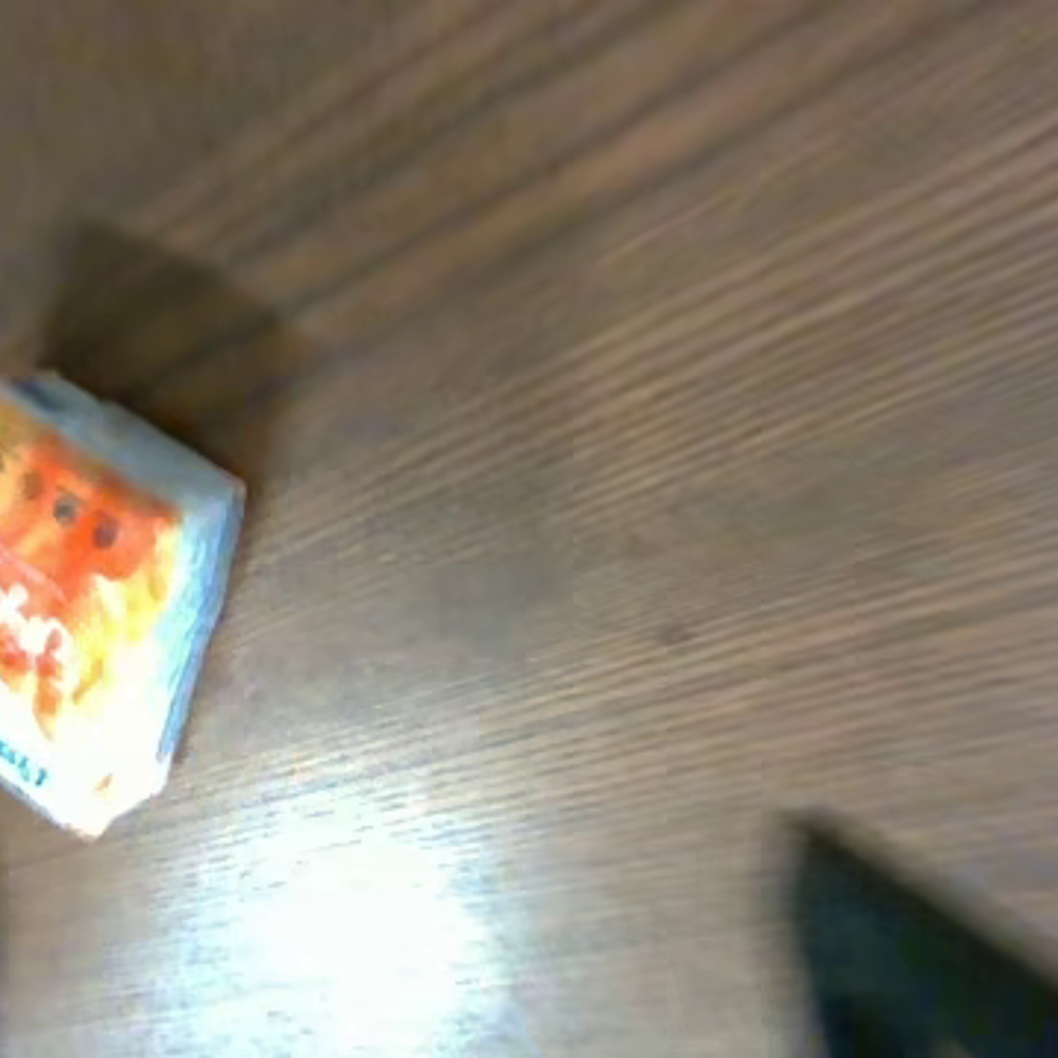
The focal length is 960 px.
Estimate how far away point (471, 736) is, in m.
0.167
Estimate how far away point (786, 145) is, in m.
0.119
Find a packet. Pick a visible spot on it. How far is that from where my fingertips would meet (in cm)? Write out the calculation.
Where the fingertips would meet: at (379, 868), depth ≈ 9.5 cm
Packet: at (86, 524), depth ≈ 15.3 cm
Forward = object depth − fingertip depth = 15.3 − 9.5 = 5.8 cm
Right of the fingertips ≈ -4.7 cm
Down from the fingertips ≈ -3.5 cm
Straight-line distance = √(forward² + right² + down²) = √(5.8² + (-4.7)² + (-3.5)²) = 8.2 cm
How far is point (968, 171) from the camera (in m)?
0.112
